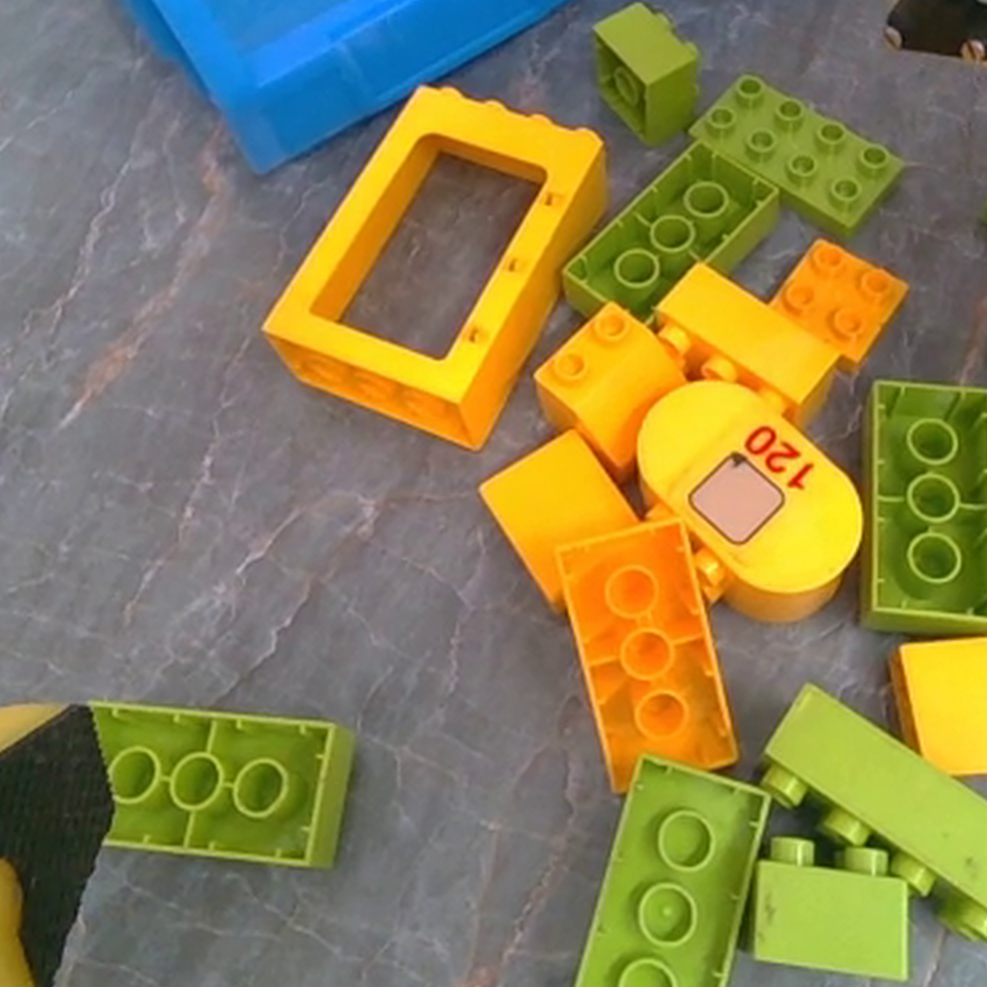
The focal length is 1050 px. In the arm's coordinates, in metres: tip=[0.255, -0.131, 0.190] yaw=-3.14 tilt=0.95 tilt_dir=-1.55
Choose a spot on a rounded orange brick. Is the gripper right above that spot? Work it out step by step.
Rounded orange brick: at (750, 500)
Going straight down, the gripper lands at: (643, 869)
Error right in the image ≈ 0.029 m
Error up in the image ≈ 0.082 m
Image right, in the arm's axes = (cos(yaw), sin(yaw)) = (cos(-3.14), sin(-3.14)) = (-1.000, -0.002)
Image up, in the arm's axes = (-sin(yaw), cos(yaw)) = (0.002, -1.000)
Move = error right × image right + error up × image up = 0.029 × (-1.000, -0.002) + 0.082 × (0.002, -1.000) = (-0.029, -0.082) m
Goal = tip + move = (0.255, -0.131) + (-0.029, -0.082) = (0.226, -0.213) m
Length of the move = √((-0.029)² + (-0.082)²) = 0.087 m
Lined up (within 0.02 m)? 0.087 ≥ 0.02, so no
